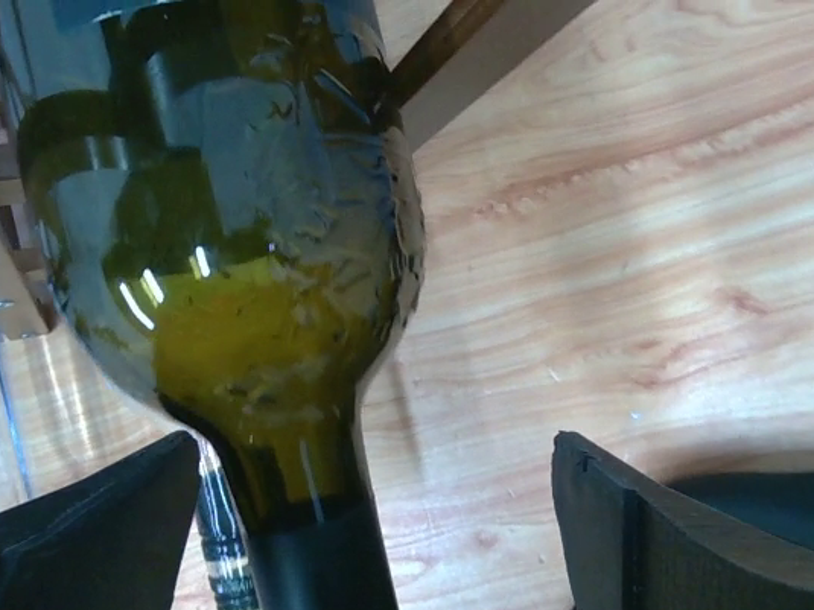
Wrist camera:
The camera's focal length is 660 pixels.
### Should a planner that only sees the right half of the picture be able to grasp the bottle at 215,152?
no

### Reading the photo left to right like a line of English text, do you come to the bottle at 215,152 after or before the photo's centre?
before

